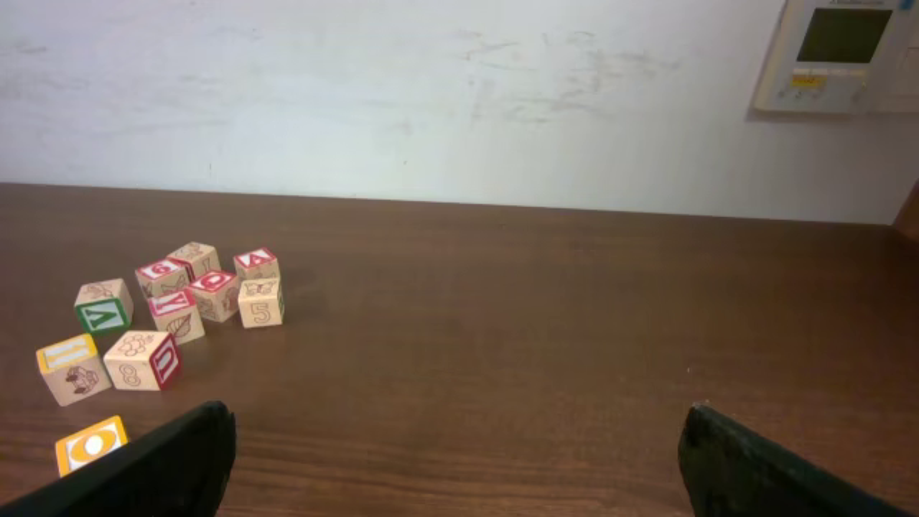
The TCP must translate sideways to align with the tree-print block at (x=104, y=306), by 28.8cm left.
From the fingertips, the distance to the pale beige block at (x=260, y=292) comes to 33.7cm.
Along where the gripper points, the separation between its tips and the tree-print block at (x=104, y=306) is 25.1cm.
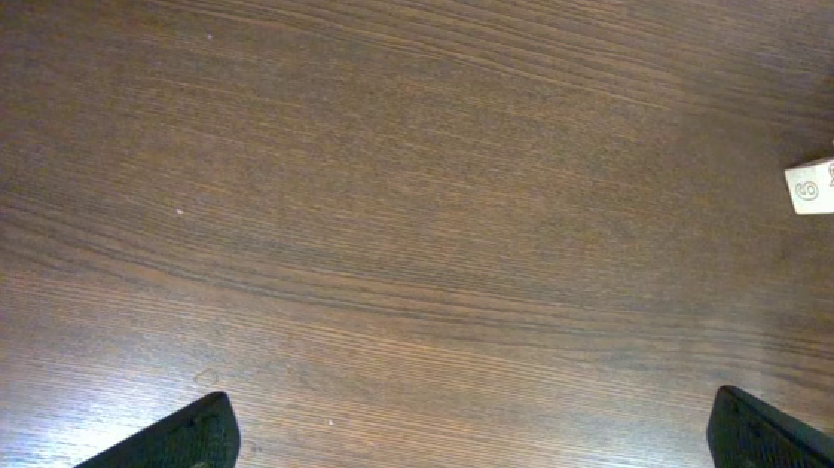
The TCP must translate sideways to align with the block at (x=830, y=183), by 21.3cm right.
Along where the gripper points, the separation between its tips and the block at (x=830, y=183) is 20.5cm.
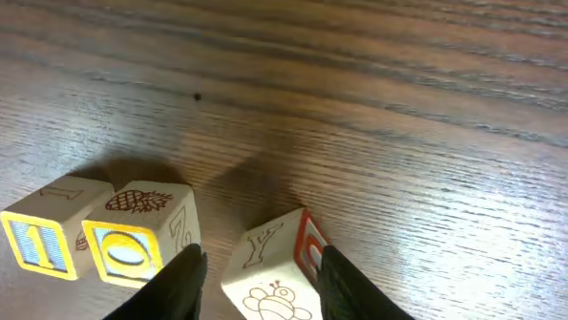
The TCP must translate sideways to align with the block at (x=40, y=220), by 8.7cm left.
Along where the gripper points, the separation between its tips and the block at (x=40, y=220) is 2.6cm.
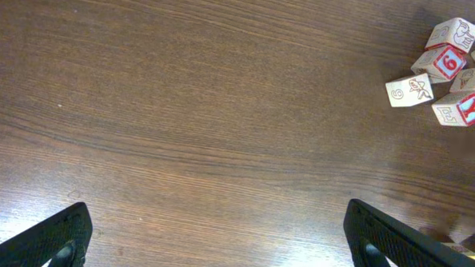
The TCP must translate sideways to align with the pale beige block at (x=461, y=83), by 29.4cm right.
Along where the gripper points, the separation between its tips and the pale beige block at (x=461, y=83) is 23.2cm.
